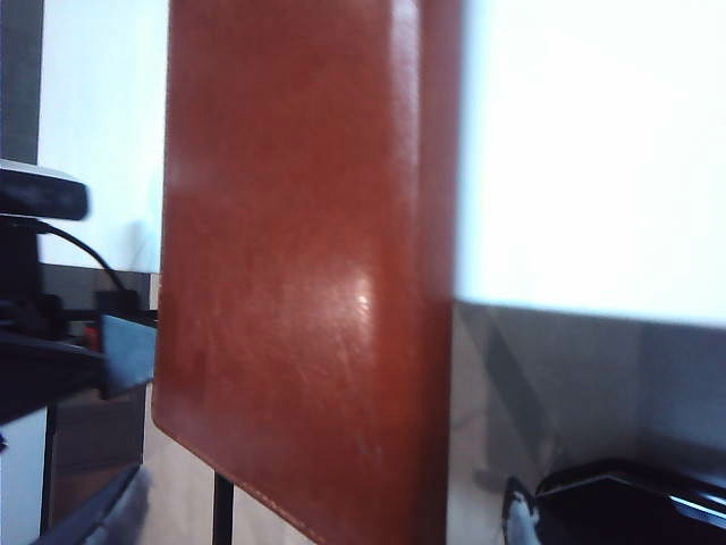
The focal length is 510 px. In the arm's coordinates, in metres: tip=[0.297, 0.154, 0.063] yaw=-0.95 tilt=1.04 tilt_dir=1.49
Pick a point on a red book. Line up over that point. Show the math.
Red book: at (296, 261)
Where the gripper would land: (418, 449)
Offset right in the image ~ -0.039 m
Offset up in the image ~ 0.042 m
Image right, in the arm's axes = (cos(yaw), sin(yaw)) = (cos(-0.95), sin(-0.95)) = (0.582, -0.813)
Image up, in the arm's axes = (-sin(yaw), cos(yaw)) = (0.813, 0.582)
Move = offset right * image right + offset up * image up = -0.039 * (0.582, -0.813) + 0.042 * (0.813, 0.582) = (0.011, 0.056) m
Goal = tip + move = (0.297, 0.154) + (0.011, 0.056) = (0.308, 0.210) m
Length of the move = sqrt(0.011**2 + 0.056**2) = 0.057 m
Already lined up (within 0.02 m)? 0.057 >= 0.02, so no
